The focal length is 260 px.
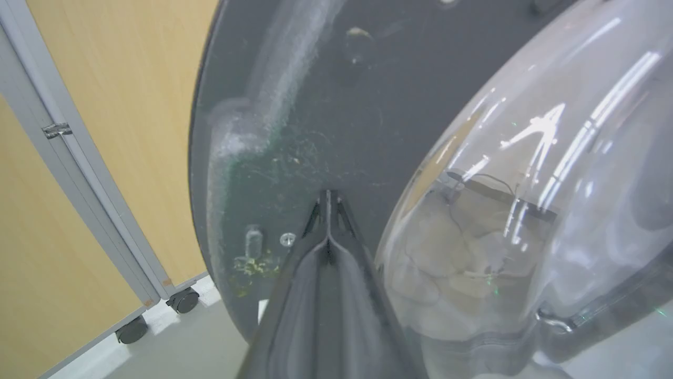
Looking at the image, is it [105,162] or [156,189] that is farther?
[156,189]

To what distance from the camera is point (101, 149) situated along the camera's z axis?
1.463 feet

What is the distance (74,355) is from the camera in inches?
21.00

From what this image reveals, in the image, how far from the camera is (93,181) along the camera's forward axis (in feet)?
1.49

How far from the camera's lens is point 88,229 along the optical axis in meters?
0.47

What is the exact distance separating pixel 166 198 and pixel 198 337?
0.35 meters

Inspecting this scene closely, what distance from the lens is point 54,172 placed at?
1.340 feet

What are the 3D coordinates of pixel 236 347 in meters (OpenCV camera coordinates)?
(-0.223, 0.382, 0.586)

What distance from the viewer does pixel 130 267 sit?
1.839 ft

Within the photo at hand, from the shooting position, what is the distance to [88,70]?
39.3cm

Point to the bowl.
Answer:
(525, 210)

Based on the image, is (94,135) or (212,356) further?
(212,356)

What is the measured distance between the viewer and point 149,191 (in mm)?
530

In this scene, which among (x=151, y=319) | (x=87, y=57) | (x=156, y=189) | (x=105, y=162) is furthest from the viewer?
(x=151, y=319)

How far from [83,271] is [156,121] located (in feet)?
1.10

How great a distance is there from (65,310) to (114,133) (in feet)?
1.25

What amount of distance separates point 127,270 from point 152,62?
1.473 feet

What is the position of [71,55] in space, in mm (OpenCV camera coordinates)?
(-402, -199, 371)
